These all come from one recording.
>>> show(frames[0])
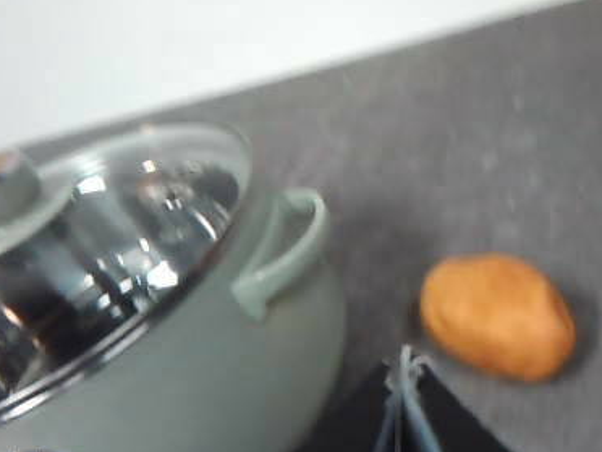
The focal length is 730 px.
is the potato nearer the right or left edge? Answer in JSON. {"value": "right"}
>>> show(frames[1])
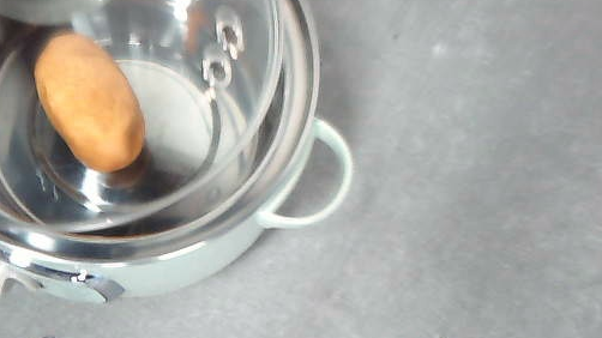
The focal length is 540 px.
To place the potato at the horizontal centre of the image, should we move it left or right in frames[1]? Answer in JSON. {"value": "right"}
